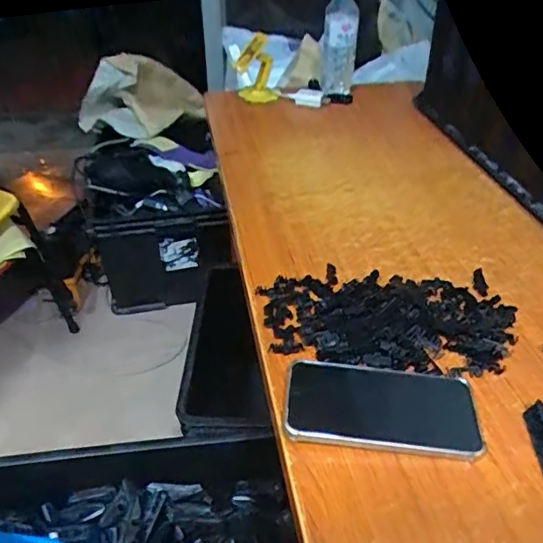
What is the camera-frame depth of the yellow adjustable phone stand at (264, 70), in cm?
114.9
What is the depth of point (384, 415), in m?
0.456
